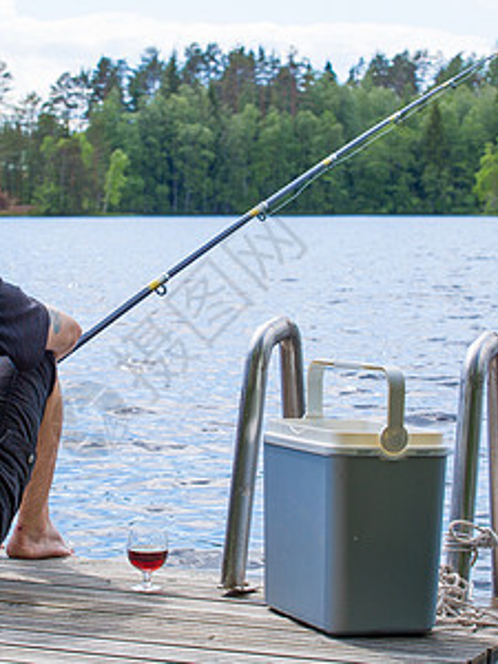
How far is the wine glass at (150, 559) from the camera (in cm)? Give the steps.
Edge pixels: (147, 526), (147, 592)
Physical span ≈ 19.6 cm
Span in pixels = 592 - 526 = 66 px
Focal length ≈ 1320 px
Distance = focal length * physical span / span in pixels = 1320 * 19.6 / 66 = 392.0 cm
